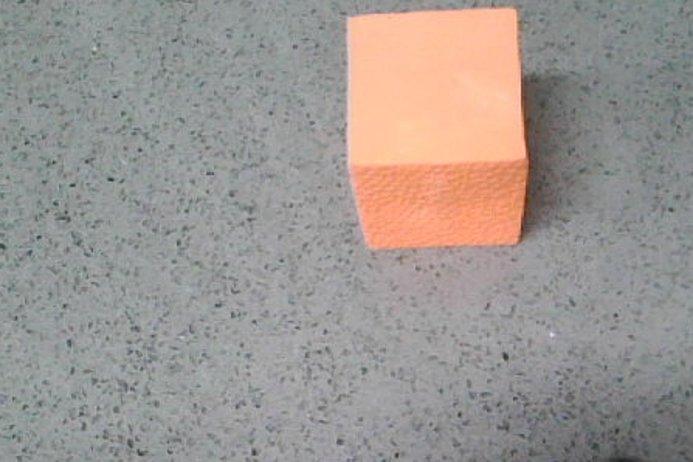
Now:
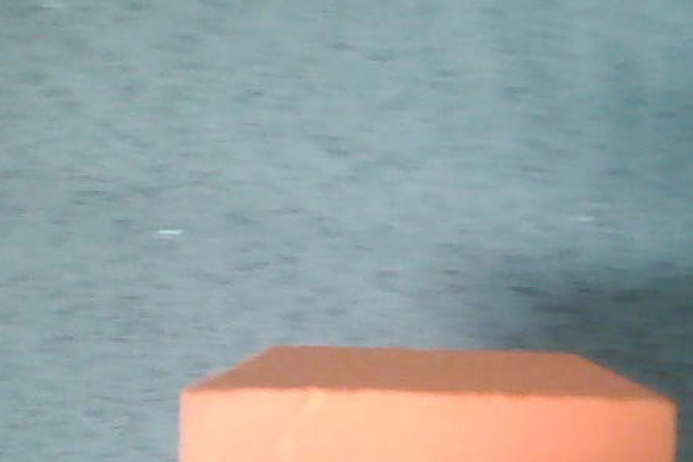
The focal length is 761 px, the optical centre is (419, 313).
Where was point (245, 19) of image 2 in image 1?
out of view
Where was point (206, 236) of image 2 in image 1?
out of view
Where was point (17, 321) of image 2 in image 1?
out of view
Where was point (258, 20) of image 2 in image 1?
out of view
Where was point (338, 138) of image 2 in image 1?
out of view
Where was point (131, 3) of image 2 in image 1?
out of view
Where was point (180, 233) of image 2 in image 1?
out of view
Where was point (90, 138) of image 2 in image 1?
out of view
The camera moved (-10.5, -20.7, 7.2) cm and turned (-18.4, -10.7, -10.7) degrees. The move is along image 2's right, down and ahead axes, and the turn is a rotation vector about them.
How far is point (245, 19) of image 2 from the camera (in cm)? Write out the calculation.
In image 1: out of view, so can't triangulate
Estimated depth ≈ 26.3 cm
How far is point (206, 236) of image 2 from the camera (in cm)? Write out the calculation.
In image 1: out of view, so can't triangulate
Estimated depth ≈ 25.7 cm
